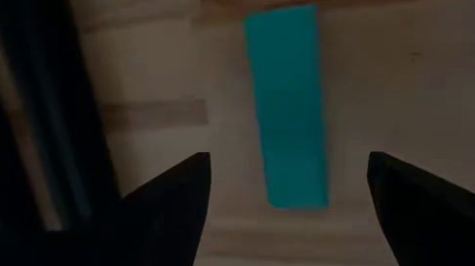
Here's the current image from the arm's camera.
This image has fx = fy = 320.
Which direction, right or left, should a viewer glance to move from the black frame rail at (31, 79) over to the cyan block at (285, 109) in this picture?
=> right
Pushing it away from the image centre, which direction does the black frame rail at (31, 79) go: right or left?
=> left
